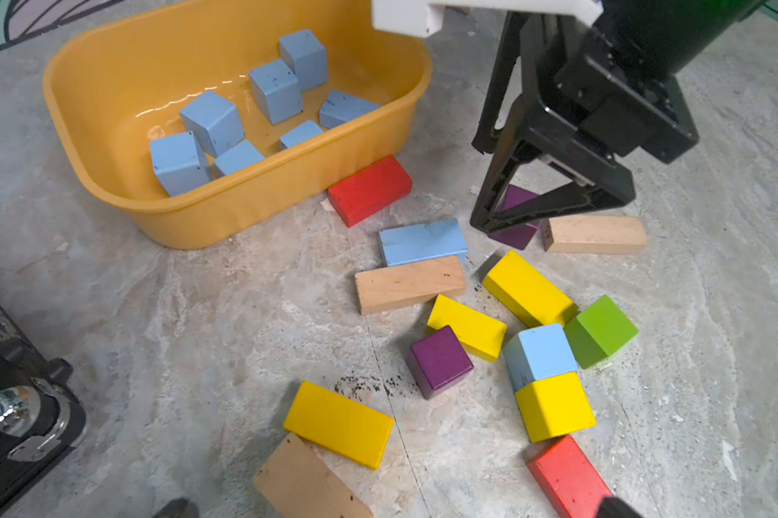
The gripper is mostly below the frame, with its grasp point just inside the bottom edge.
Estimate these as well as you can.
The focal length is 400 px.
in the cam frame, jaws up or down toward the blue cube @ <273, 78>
Up, in its own frame.
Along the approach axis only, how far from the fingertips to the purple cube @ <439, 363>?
129 mm more.
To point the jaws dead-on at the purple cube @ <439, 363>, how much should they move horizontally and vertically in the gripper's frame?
Shift 26 mm to the right and 58 mm down.
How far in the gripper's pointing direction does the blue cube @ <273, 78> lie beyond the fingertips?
The blue cube @ <273, 78>: 292 mm.
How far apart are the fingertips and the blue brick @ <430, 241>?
211 mm.
